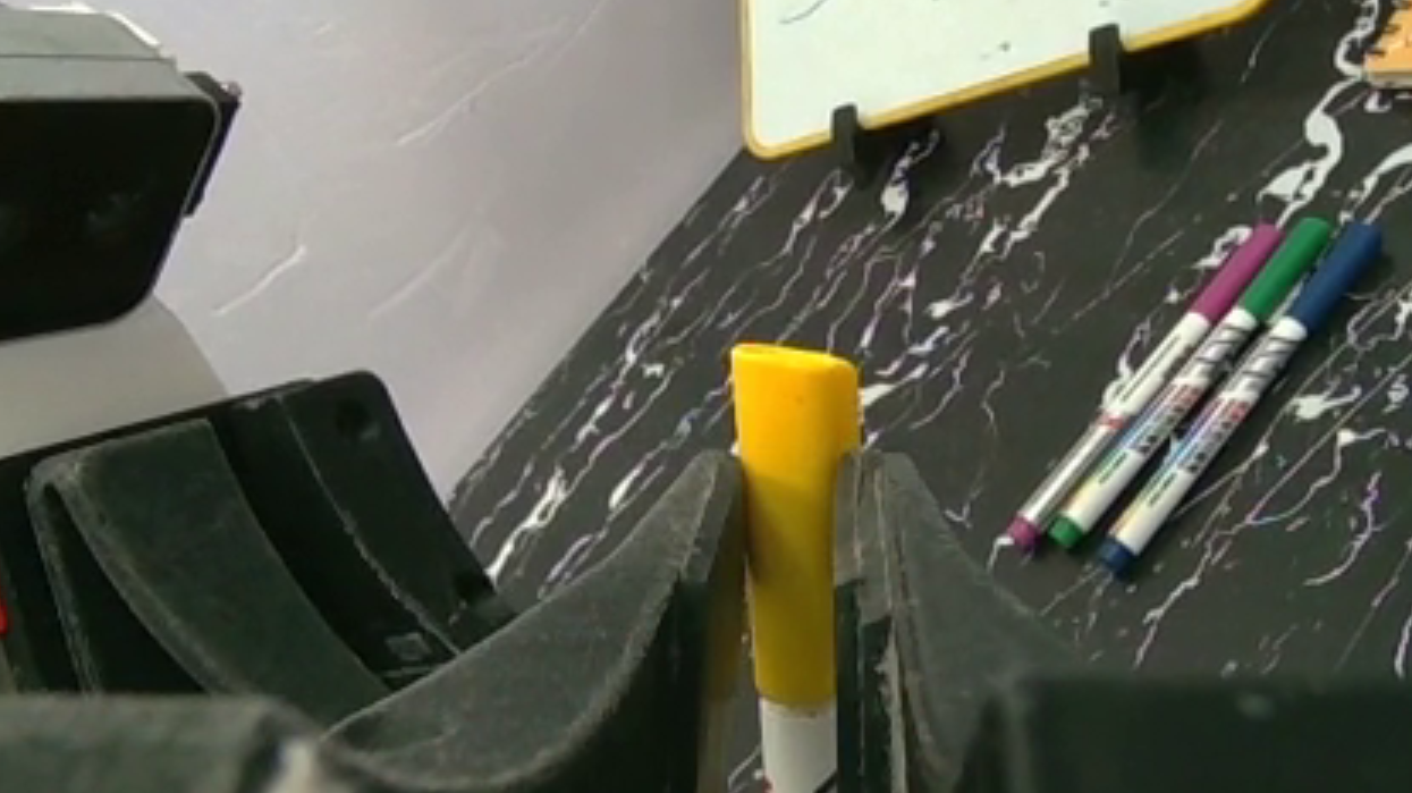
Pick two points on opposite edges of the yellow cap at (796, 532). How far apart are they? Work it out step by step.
True size ~ 4.0 cm
Endpoints: (796, 352), (796, 706)
Size in pixels = 706 - 352 = 354 px
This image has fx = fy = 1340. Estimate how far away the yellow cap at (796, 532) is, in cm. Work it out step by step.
Depth = focal length * true size / size in pixels = 1340 * 4.0 / 354 = 15.1 cm
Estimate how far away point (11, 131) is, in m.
0.17
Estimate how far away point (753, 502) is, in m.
0.14
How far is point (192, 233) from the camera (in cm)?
66.9
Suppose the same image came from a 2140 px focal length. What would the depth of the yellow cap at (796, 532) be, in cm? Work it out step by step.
Depth = focal length * true size / size in pixels = 2140 * 4.0 / 354 = 24.2 cm
